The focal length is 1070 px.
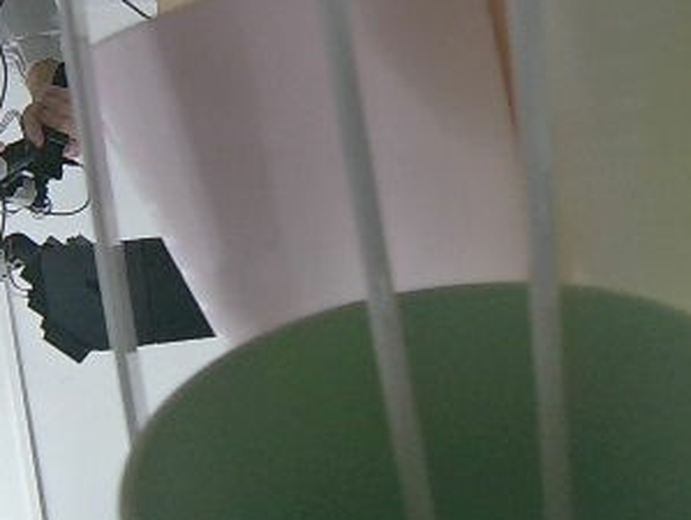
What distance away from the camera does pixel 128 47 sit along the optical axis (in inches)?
6.65

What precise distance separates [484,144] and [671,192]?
0.033 metres

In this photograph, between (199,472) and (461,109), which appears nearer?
(199,472)

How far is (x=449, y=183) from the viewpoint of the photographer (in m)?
0.174

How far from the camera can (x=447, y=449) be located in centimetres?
15.7

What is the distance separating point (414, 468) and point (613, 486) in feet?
0.095

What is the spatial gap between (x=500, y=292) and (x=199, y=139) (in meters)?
0.054

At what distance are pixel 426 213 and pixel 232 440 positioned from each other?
5.1 centimetres

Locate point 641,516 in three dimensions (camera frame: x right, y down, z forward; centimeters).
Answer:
(4.1, 3.6, 14.8)

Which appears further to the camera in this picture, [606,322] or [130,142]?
[130,142]

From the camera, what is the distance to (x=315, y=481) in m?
0.153

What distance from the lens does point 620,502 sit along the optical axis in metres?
0.151

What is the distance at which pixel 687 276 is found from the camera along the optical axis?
0.180 m

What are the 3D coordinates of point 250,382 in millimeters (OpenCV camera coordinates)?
(-13, 16, 146)

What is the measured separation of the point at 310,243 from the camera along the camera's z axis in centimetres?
17.1

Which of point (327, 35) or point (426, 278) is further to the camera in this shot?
point (426, 278)

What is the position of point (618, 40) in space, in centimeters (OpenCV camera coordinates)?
(4.5, -3.6, 17.3)

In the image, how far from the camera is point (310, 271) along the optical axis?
0.173 m

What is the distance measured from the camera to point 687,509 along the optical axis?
13.8 cm

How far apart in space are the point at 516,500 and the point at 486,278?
4.0 centimetres
